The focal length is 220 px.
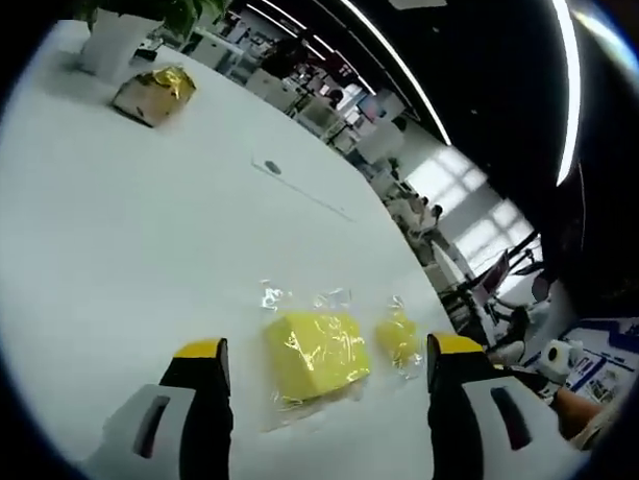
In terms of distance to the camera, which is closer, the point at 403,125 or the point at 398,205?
the point at 403,125

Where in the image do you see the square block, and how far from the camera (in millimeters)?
(317,355), 156 millimeters

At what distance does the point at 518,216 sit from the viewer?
10.784 feet

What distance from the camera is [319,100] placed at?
2.29m

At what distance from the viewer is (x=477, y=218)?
3.94 metres

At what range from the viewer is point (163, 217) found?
17.3cm

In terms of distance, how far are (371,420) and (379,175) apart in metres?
4.19

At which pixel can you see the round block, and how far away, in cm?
(400, 338), 27.1 cm

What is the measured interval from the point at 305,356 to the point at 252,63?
3.07 m

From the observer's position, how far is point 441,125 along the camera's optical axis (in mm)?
4161

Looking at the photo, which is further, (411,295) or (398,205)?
(398,205)

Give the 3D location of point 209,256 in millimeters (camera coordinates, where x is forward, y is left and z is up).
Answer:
(192, 105, -16)

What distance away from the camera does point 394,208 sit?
3790mm

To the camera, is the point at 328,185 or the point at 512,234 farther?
the point at 512,234

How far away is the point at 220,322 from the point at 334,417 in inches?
5.46

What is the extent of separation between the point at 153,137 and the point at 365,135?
3428mm

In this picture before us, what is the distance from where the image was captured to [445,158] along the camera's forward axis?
471.6cm

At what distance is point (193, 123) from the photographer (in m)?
0.30

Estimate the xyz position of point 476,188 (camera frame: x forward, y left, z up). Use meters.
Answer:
(4.067, -3.626, 1.189)

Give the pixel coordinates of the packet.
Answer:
(156,91)
